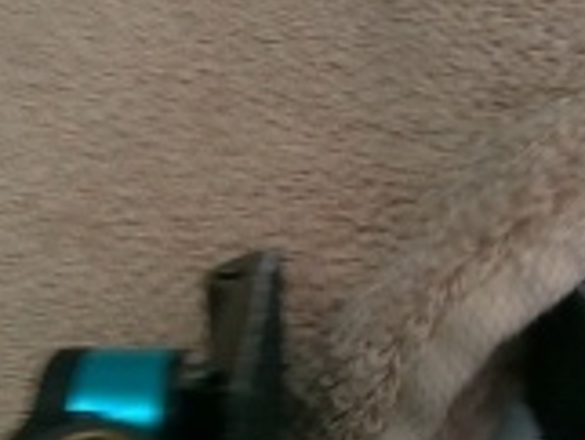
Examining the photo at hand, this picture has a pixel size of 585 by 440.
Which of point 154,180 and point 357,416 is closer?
point 357,416

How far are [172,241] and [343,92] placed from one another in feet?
0.10

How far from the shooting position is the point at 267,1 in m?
0.12

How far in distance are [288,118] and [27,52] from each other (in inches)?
1.93

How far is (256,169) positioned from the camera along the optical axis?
4.24 inches

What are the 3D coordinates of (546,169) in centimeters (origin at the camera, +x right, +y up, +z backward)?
(2.8, 0.5, -8.6)

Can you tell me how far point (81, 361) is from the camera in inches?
3.14

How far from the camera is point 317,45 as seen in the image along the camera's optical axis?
0.375 ft

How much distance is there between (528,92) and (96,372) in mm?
60

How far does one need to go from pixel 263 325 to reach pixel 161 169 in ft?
0.12

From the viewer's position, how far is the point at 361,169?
0.10 m

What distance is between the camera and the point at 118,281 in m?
0.10

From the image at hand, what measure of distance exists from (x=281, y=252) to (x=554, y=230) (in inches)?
1.36

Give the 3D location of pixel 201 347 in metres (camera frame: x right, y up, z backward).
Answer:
(-0.011, -0.016, -0.098)

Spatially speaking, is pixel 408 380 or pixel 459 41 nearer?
pixel 408 380

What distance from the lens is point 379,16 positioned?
110 mm

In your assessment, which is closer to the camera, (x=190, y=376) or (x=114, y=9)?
(x=190, y=376)

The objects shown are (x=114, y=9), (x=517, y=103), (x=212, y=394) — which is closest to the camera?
(x=212, y=394)

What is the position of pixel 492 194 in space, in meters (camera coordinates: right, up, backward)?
(0.022, 0.003, -0.088)

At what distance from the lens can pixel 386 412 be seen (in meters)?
0.08

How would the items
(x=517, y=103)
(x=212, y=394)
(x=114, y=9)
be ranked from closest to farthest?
(x=212, y=394) → (x=517, y=103) → (x=114, y=9)

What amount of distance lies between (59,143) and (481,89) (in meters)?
0.06

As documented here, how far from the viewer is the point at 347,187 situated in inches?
4.01
